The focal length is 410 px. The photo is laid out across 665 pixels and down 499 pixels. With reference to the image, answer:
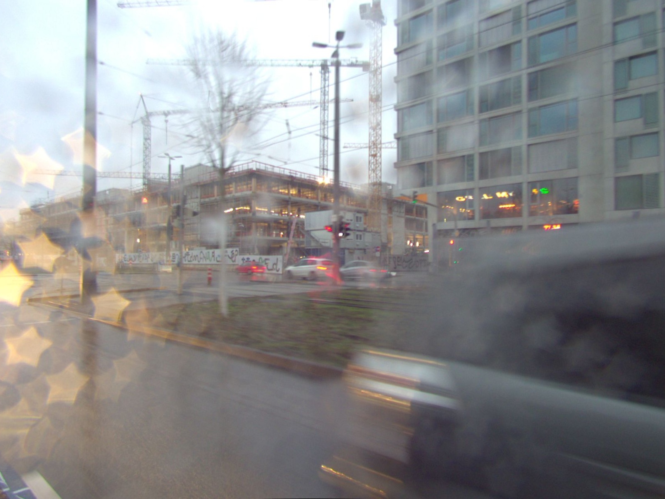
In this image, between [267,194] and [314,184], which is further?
[314,184]

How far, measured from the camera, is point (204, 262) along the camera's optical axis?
60.5 meters

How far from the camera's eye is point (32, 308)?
486 inches

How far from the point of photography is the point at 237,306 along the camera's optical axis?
11955 mm

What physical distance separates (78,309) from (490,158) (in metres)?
36.5

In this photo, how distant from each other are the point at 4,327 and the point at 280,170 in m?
65.0

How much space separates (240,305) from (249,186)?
68.7 meters

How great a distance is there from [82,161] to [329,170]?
11695 mm

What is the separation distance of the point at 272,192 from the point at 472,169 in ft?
130

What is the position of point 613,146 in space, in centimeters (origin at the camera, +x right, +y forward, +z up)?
(2058, 3127, 733)

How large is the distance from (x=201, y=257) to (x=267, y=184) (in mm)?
20348

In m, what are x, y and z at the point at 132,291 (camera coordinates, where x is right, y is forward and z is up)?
(-7.85, 15.95, -1.60)

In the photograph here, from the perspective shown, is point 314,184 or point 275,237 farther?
point 314,184

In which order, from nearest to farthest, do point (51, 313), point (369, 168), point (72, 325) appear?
point (72, 325)
point (51, 313)
point (369, 168)

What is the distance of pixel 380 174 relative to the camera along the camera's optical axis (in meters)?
75.9

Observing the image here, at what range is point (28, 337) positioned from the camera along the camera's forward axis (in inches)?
303

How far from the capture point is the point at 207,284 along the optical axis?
20457 millimetres

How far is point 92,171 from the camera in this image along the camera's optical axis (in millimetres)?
12486

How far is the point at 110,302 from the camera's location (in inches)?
508

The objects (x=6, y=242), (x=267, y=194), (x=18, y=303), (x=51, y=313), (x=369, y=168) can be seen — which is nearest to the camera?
(x=51, y=313)

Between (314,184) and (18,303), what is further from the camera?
(314,184)

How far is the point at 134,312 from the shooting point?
10.7 m

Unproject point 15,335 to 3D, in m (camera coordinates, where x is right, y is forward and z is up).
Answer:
(-6.28, 7.97, -1.65)
